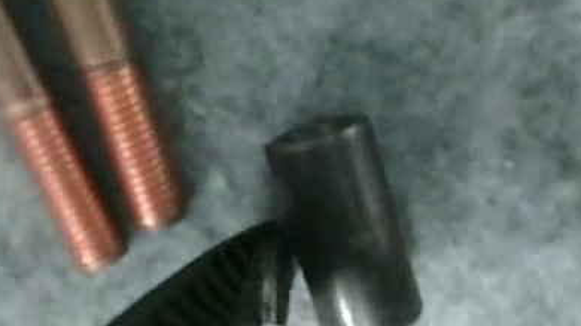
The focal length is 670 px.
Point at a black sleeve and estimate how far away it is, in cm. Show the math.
Position in the image: (343, 231)
Edges: (292, 251), (401, 214)
Size in pixels = sqrt((401 - 292)**2 + (251 - 214)**2) = 115 px
Physical size ~ 1.9 cm
Depth = focal length * physical size / size in pixels = 670 * 1.9 / 115 = 11.1 cm
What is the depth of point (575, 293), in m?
0.126
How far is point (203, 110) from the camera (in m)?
0.114
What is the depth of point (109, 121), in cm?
10.7
